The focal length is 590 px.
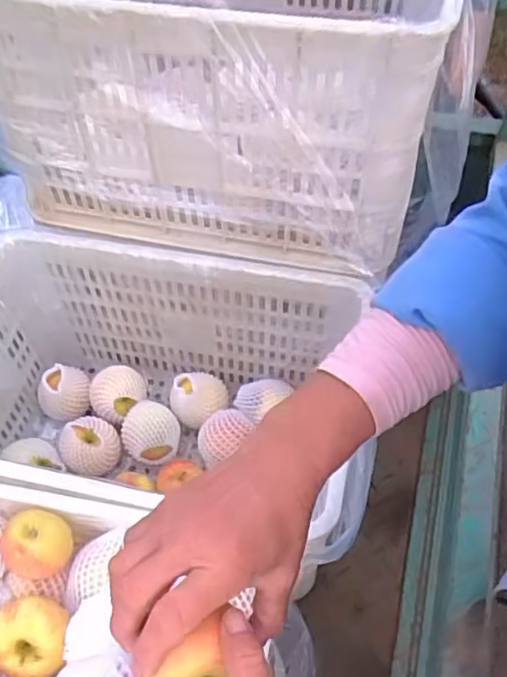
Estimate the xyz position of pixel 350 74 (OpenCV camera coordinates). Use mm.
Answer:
(93, -252, 647)

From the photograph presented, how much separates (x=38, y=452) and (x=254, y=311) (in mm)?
389

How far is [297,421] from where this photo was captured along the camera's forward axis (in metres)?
0.36

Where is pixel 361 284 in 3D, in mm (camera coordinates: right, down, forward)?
(138, -63, 798)

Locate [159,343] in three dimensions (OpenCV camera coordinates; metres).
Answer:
(-0.157, 0.014, 0.989)

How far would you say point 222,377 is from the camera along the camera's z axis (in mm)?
1020

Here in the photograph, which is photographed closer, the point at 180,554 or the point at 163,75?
the point at 180,554

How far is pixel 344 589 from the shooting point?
2.897ft

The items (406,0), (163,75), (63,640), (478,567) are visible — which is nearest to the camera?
(63,640)

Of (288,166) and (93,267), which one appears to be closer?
(288,166)

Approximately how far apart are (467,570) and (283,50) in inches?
21.61

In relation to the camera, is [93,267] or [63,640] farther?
[93,267]

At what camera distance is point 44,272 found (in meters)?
0.90

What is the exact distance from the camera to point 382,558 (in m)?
0.90

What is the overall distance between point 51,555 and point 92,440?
1.154 ft

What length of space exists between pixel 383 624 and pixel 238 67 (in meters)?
0.70

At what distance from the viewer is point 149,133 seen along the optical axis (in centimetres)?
73.2

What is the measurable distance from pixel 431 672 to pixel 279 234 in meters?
0.56

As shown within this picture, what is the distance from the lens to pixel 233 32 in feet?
2.04

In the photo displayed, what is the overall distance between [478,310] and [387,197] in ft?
1.33

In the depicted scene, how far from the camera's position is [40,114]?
74.5 centimetres

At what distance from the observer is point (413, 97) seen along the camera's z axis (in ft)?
2.18

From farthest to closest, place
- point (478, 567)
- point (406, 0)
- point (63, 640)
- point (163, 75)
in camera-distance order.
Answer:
point (406, 0) → point (163, 75) → point (478, 567) → point (63, 640)
